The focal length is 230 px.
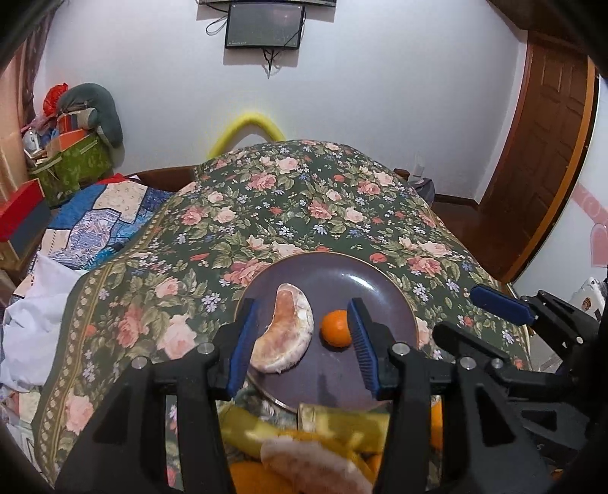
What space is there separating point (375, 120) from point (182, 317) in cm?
154.2

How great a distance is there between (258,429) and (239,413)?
0.02 metres

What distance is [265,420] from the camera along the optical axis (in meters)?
0.16

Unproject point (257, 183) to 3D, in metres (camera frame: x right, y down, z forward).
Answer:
(-0.105, -0.136, 0.499)

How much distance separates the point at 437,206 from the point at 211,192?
1.92 m

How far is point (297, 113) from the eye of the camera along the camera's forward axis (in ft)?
4.07

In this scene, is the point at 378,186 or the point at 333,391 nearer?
the point at 333,391

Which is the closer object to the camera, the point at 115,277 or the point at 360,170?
the point at 115,277

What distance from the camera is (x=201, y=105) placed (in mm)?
1085

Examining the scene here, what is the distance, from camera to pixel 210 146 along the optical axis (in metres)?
1.28

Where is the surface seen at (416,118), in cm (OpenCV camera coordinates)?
(78.3, -88.6, 132.7)

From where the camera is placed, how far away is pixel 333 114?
1272 millimetres

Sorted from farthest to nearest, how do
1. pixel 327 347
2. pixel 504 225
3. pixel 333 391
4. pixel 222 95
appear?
pixel 504 225 > pixel 222 95 > pixel 327 347 > pixel 333 391

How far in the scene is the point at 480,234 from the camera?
1.60 m

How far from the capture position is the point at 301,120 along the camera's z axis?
1.28 m

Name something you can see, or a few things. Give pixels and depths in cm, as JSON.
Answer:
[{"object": "peeled pomelo wedge", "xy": [284, 333], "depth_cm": 21.0}, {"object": "floral bedcover", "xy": [304, 213], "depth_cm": 43.5}, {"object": "dark purple plate", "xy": [364, 281], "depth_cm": 27.9}]

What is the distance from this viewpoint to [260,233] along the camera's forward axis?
379 millimetres

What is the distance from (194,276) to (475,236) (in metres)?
2.04
